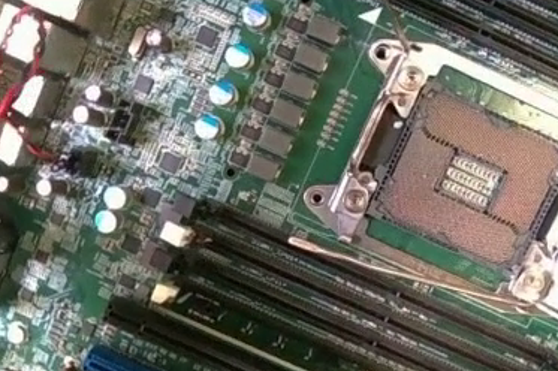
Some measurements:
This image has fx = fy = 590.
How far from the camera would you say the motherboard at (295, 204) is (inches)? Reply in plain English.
The motherboard at (295, 204) lies at roughly 8 inches from the camera.
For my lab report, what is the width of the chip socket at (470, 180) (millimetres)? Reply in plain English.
To fit around the chip socket at (470, 180), the fingers should spread 59 millimetres.
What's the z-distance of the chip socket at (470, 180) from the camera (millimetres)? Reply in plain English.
The range from the camera to the chip socket at (470, 180) is 210 millimetres.
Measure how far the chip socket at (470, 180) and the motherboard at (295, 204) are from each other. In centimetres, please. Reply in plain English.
Between the chip socket at (470, 180) and the motherboard at (295, 204), the distance is 6 centimetres.
